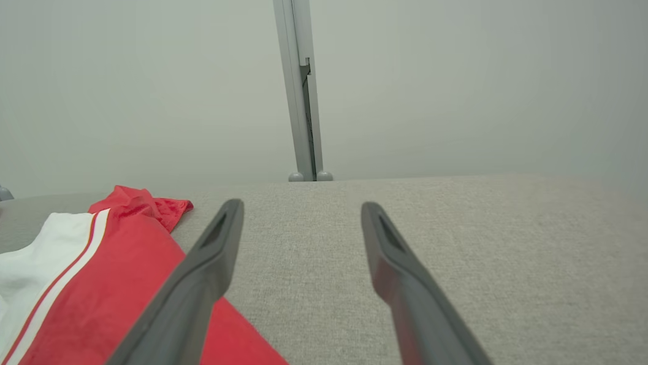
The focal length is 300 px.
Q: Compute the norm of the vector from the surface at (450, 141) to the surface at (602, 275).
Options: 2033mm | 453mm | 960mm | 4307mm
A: 453mm
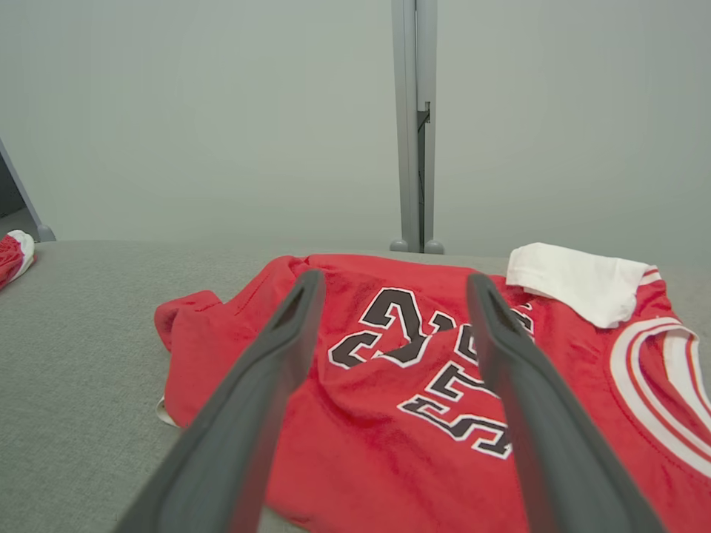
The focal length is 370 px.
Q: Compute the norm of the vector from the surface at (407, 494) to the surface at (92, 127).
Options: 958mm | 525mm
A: 958mm
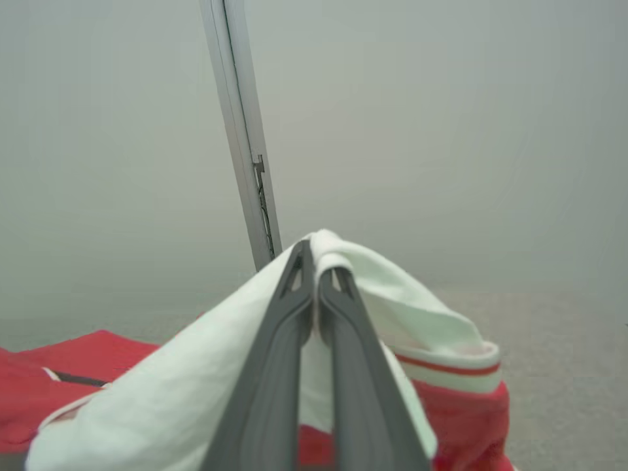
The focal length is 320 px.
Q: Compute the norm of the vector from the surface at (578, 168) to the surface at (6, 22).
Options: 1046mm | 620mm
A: 1046mm
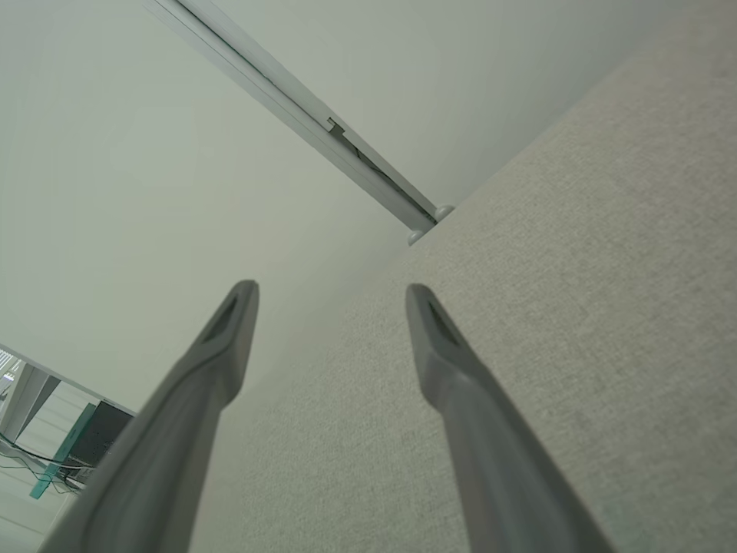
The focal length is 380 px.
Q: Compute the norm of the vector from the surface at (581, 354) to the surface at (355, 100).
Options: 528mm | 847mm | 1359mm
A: 528mm
